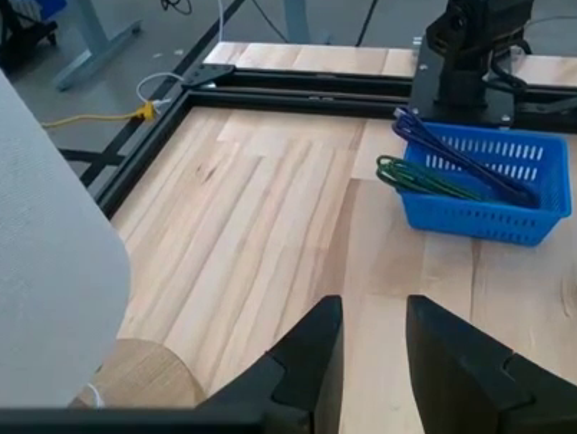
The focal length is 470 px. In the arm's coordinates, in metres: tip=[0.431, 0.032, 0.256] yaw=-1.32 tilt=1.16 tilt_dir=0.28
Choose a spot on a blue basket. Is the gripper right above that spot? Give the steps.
Blue basket: pixel (524, 154)
Spot straight below the gripper: below the image
Error right in the image ≈ 0.173 m
Error up in the image ≈ 0.342 m
Image right, in the arm's axes = (cos(yaw), sin(yaw)) = (cos(-1.32), sin(-1.32)) = (0.248, -0.969)
Image up, in the arm's axes = (-sin(yaw), cos(yaw)) = (0.969, 0.248)
Move = error right × image right + error up × image up = 0.173 × (0.248, -0.969) + 0.342 × (0.969, 0.248) = (0.374, -0.083) m
Target = tip + move = (0.431, 0.032) + (0.374, -0.083) = (0.805, -0.051) m
Distance to move = √(0.374² + (-0.083)²) = 0.383 m
Lined up (within 0.02 m)? 0.383 ≥ 0.02, so no
